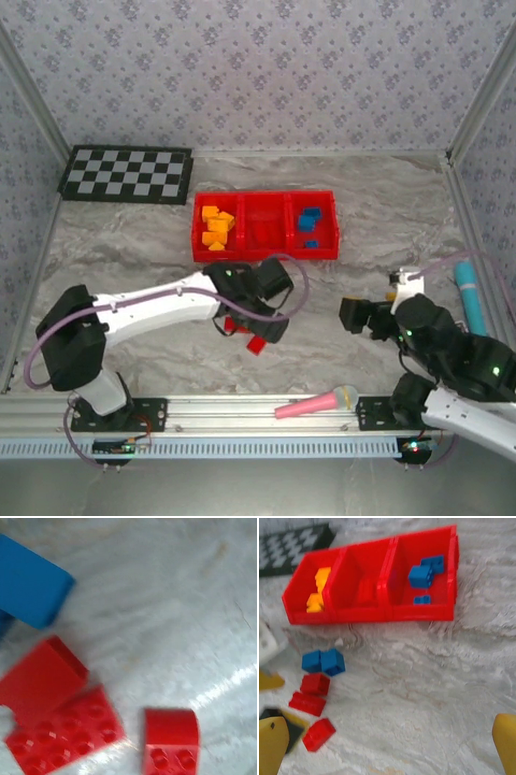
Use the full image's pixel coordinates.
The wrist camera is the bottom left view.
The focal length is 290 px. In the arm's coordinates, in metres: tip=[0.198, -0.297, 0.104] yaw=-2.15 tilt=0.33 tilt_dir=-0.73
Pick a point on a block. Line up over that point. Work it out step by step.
Block: pixel (39, 680)
Going straight down, the gripper lands at: (116, 696)
Offset right in the image ~ -0.040 m
Offset up in the image ~ 0.017 m
Image right, in the arm's axes = (cos(yaw), sin(yaw)) = (cos(-2.15), sin(-2.15)) = (-0.547, -0.837)
Image up, in the arm's axes = (-sin(yaw), cos(yaw)) = (0.837, -0.547)
Move = offset right * image right + offset up * image up = -0.040 * (-0.547, -0.837) + 0.017 * (0.837, -0.547) = (0.036, 0.024) m
New position = tip + move = (0.198, -0.297) + (0.036, 0.024) = (0.234, -0.273) m
Length of the move = sqrt(0.036**2 + 0.024**2) = 0.043 m
Lined up to begin with (within 0.02 m)? 0.043 >= 0.02, so no
